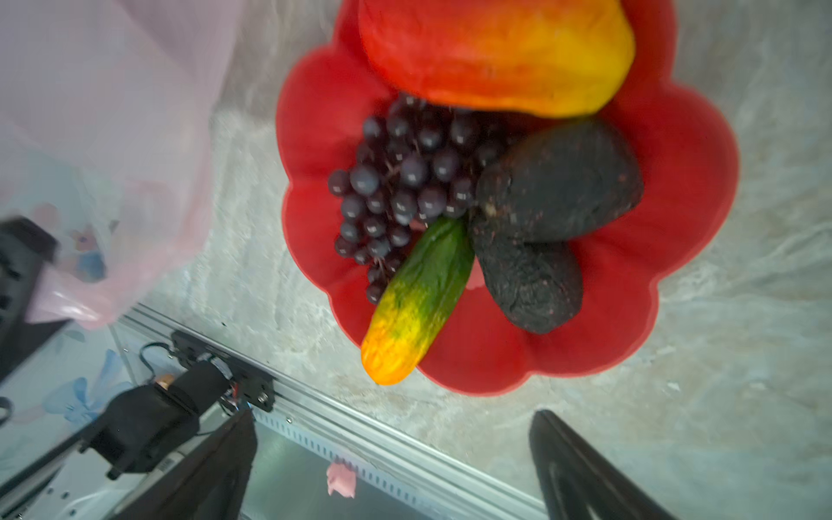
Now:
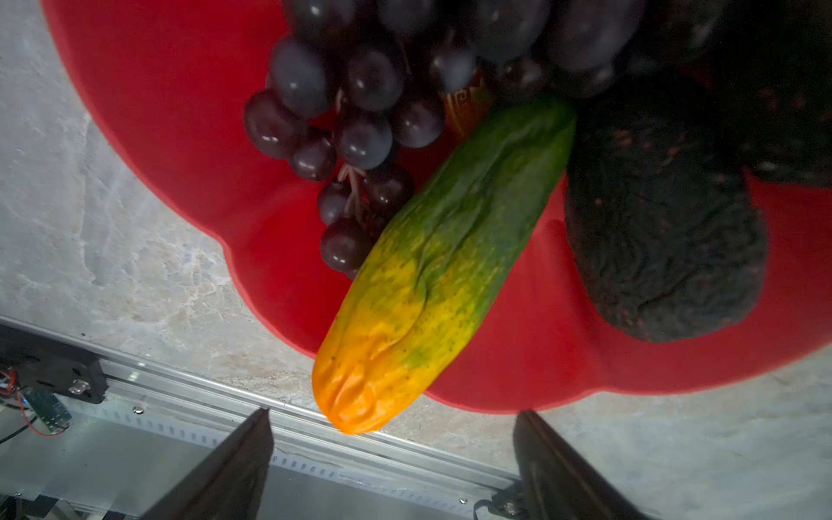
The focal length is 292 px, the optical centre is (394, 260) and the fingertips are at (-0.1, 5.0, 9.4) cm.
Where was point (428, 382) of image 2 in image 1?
[405, 349]
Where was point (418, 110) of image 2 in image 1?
[396, 231]
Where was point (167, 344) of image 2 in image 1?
[306, 368]
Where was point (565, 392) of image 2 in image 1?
[515, 377]
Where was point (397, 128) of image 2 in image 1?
[390, 240]
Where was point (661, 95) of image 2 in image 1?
[486, 212]
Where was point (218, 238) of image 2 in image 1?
[325, 292]
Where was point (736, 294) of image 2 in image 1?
[544, 296]
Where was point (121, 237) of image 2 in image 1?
[290, 302]
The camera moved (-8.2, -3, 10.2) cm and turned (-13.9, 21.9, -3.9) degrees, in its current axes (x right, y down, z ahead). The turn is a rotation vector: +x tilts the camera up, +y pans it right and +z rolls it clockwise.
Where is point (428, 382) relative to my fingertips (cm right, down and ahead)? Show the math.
In image 1: (405, 349)
Lens distortion: small
With the camera's turn undone = (405, 349) rotated by (13.9, -21.9, 3.9) degrees = (287, 275)
Parallax in x = 287 - 428 = -141 px
Pixels from centre = 287 - 394 = -107 px
Depth = (focal length · move right - pixels from centre · move ahead) / parallax = (292 · (-8.2) - (-107) · 10.2) / (-141) = (-2394.4 - (-1091.4)) / (-141) = -1303 / (-141) = 9.2 cm
Right of the camera ≈ 1.1 cm
Down from the camera ≈ 3.6 cm
From the fingertips = (right, down, depth) - fingertips = (1.1, 3.6, 9.2) - (-0.1, 5.0, 9.4) = (1.2, -1.4, -0.2) cm
Between the fingers? maybe
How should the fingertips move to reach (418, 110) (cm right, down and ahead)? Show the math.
In image 1: (396, 231)
Lens distortion: small
With the camera's turn undone = (396, 231) rotated by (13.9, -21.9, 3.9) degrees = (280, 146)
Parallax in x = 280 - 418 = -138 px
Pixels from centre = 280 - 394 = -114 px
Depth = (focal length · move right - pixels from centre · move ahead) / parallax = (292 · (-8.2) - (-114) · 10.2) / (-138) = (-2394.4 - (-1162.8)) / (-138) = -1231.6 / (-138) = 8.9 cm
Right of the camera ≈ 0.8 cm
Down from the camera ≈ -4.3 cm
From the fingertips = (right, down, depth) - fingertips = (0.8, -4.3, 8.9) - (-0.1, 5.0, 9.4) = (0.9, -9.3, -0.5) cm
Between the fingers? no
